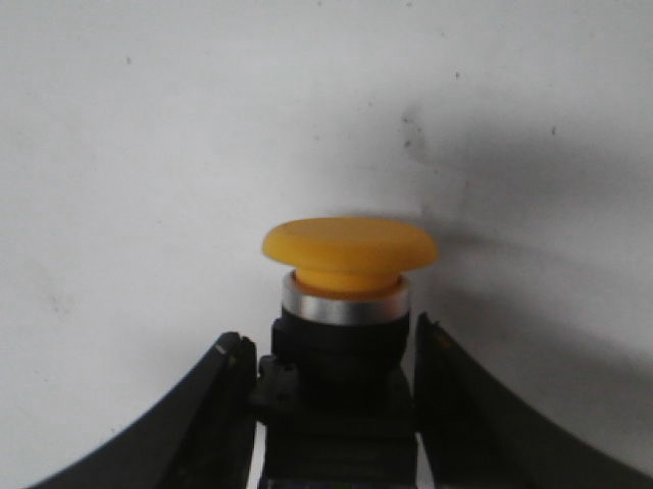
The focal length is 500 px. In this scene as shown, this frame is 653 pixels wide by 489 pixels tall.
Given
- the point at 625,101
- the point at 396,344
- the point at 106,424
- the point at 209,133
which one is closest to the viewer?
the point at 396,344

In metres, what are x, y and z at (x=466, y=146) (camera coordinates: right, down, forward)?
(0.040, -0.024, 0.142)

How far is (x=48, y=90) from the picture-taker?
0.166 metres

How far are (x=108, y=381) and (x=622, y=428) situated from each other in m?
0.164

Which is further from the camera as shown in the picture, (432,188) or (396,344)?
(432,188)

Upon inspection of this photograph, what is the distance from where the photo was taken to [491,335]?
14.8cm

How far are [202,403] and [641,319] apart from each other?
12.1 centimetres

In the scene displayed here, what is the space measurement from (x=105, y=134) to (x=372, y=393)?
0.121m

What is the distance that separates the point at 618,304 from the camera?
5.50 inches

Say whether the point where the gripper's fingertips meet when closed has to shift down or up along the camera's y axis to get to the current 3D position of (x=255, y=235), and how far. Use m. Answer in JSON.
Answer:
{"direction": "up", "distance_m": 0.031}

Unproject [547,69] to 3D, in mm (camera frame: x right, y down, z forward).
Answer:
(60, -44, 135)

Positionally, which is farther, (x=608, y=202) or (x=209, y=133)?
(x=209, y=133)

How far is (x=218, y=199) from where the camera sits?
0.524ft

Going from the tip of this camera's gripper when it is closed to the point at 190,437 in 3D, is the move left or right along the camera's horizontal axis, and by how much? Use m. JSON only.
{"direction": "left", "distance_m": 0.022}

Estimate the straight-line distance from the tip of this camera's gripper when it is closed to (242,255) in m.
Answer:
0.058

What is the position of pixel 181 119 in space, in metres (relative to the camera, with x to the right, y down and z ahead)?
(-0.045, -0.036, 0.158)

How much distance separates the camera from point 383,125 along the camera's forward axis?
146mm

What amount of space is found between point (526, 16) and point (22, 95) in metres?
0.157

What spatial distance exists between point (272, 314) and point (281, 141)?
5.5 centimetres

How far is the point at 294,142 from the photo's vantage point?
0.152 m

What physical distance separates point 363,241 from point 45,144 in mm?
126

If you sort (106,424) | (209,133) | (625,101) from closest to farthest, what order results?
(625,101)
(209,133)
(106,424)

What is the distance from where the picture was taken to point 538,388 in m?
0.148

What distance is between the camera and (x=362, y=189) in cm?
15.0

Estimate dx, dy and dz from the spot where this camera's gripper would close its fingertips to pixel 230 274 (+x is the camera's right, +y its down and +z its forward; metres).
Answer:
(-0.033, -0.018, 0.046)

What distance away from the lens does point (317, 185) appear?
153mm

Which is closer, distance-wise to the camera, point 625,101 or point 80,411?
point 625,101
